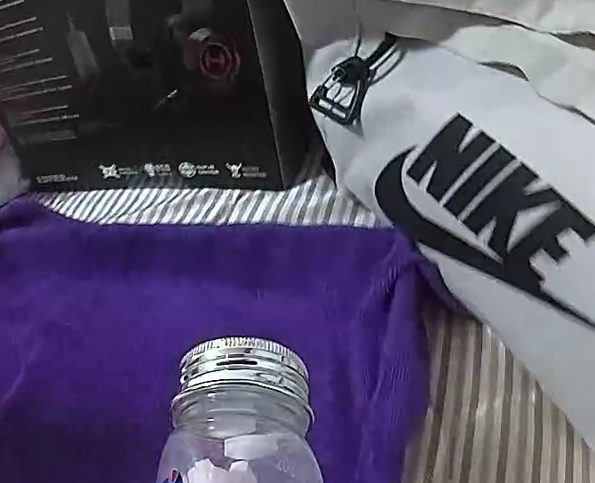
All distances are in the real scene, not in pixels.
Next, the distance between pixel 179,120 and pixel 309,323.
16.5 cm
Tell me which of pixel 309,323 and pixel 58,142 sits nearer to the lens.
pixel 309,323
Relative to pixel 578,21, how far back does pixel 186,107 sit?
14.9 cm
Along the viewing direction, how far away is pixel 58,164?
39.4 cm
